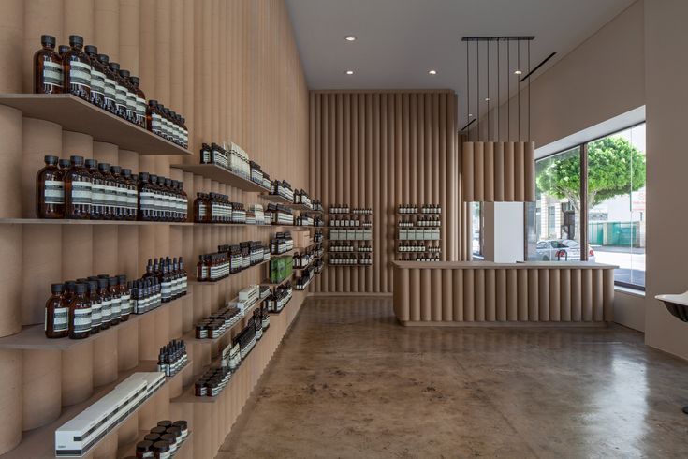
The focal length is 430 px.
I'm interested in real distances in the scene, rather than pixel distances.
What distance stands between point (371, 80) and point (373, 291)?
15.5 ft

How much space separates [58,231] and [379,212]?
8.55 m

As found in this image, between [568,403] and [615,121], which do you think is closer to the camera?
[568,403]

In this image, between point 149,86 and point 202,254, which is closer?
point 149,86

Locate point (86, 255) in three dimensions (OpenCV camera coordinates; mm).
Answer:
(-1005, 101, 1668)

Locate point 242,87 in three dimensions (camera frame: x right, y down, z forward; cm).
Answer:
(-92, -129, 389)

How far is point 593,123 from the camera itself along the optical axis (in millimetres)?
6984

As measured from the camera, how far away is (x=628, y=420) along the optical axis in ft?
11.4

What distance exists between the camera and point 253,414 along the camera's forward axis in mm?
3615

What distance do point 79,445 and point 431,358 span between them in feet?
14.5

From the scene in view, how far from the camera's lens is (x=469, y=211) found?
35.5 ft

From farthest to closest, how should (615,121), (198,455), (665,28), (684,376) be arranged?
1. (615,121)
2. (665,28)
3. (684,376)
4. (198,455)

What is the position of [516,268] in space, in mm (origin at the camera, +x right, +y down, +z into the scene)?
(2747, 620, 6812)

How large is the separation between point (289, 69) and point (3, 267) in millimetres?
6042

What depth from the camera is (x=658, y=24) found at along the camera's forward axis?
5379 millimetres

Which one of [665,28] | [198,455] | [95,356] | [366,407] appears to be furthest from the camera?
[665,28]

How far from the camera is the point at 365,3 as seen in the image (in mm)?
6086

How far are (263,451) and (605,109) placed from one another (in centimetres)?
685

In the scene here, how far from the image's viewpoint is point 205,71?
2.94 m

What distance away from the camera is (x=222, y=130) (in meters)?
3.23

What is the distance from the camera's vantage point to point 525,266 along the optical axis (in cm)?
678

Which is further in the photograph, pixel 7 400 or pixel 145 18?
pixel 145 18

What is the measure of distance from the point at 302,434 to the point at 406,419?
864 mm
